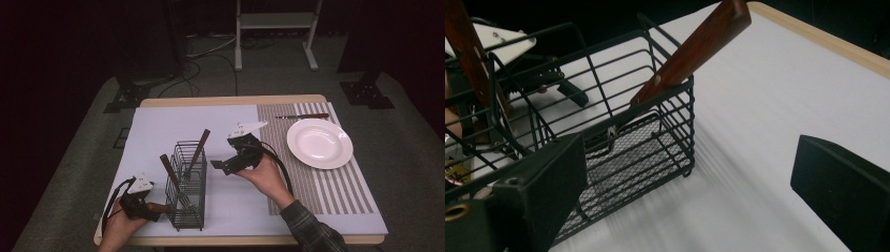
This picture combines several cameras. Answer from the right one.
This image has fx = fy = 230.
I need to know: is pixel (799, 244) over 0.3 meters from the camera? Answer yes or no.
no
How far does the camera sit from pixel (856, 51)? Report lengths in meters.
0.369 meters
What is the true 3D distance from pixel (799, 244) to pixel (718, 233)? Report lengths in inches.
2.6 inches
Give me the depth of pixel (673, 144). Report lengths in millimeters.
251 millimeters
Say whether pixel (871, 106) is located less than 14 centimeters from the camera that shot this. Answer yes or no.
no
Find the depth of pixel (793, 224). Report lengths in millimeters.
204 millimeters
